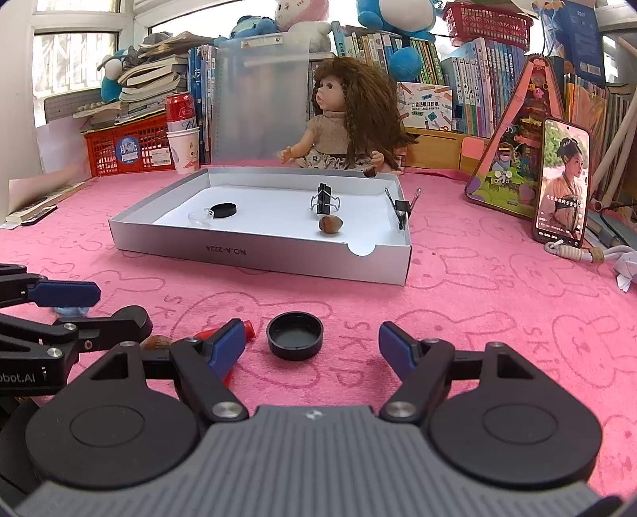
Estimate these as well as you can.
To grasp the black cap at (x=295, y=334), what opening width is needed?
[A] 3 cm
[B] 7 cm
A
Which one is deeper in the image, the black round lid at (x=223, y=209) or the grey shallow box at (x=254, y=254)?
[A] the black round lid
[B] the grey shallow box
A
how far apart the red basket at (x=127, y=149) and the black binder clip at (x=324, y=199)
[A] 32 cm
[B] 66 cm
B
